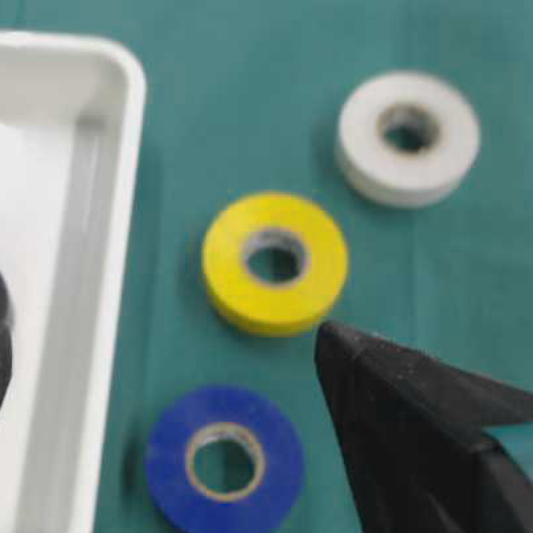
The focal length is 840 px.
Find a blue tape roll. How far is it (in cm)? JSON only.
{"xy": [209, 414], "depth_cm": 40.5}
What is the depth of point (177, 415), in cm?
40.6
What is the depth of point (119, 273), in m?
0.412
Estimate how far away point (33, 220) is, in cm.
46.9
